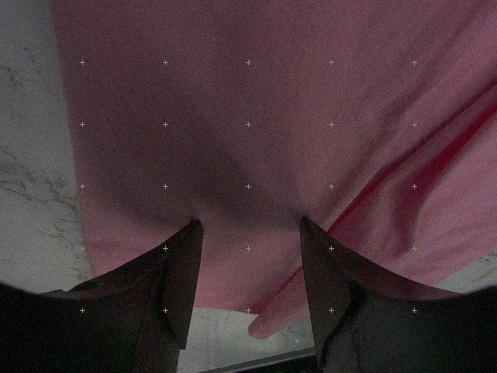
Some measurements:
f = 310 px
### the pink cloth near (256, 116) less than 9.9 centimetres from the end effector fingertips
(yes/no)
Yes.

